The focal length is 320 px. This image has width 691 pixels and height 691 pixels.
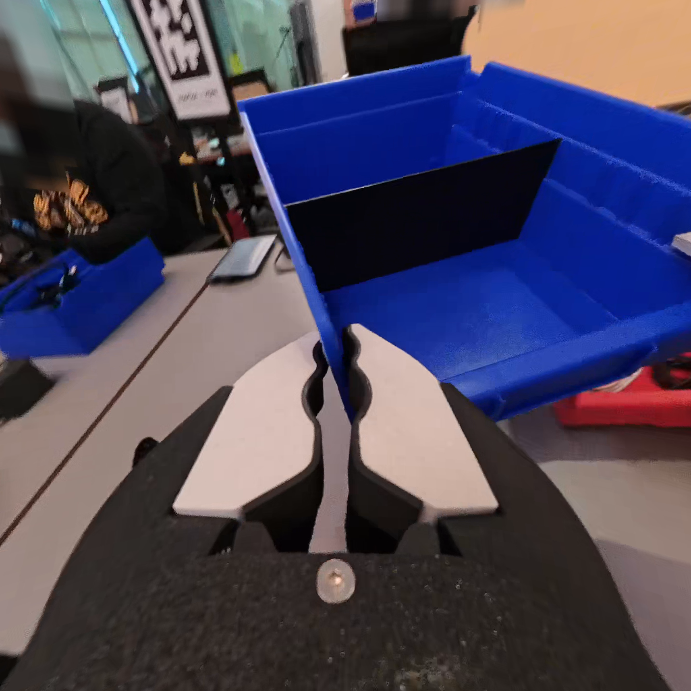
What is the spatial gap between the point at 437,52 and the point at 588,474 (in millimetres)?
1749

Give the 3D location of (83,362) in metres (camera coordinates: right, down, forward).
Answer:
(-0.457, 0.031, 0.558)

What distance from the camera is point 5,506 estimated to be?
0.35 meters

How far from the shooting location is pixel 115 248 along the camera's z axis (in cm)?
94.0

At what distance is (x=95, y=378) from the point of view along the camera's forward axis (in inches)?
20.13

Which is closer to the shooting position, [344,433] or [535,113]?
[535,113]

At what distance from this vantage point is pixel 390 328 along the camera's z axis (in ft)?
0.75

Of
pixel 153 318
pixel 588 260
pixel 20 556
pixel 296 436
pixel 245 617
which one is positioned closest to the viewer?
pixel 245 617

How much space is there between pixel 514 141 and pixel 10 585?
1.892ft

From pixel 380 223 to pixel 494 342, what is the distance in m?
0.11

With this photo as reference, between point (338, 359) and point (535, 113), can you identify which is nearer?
point (338, 359)

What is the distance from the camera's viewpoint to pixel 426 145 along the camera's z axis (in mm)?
328

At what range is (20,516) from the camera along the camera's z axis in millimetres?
342

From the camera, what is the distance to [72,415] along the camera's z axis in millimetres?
452

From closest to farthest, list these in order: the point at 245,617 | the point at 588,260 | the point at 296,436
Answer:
1. the point at 245,617
2. the point at 296,436
3. the point at 588,260

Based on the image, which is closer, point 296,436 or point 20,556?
point 296,436

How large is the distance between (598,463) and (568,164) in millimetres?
237

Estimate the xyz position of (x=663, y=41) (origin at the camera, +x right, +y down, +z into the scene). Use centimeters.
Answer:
(38.1, -36.3, 40.7)

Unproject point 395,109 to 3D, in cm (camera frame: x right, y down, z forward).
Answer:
(4.5, -21.2, 30.0)

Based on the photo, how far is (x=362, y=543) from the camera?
257 millimetres

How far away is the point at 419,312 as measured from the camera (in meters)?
0.24

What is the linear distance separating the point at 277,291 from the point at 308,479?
56.6cm

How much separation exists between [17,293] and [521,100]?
86.7cm
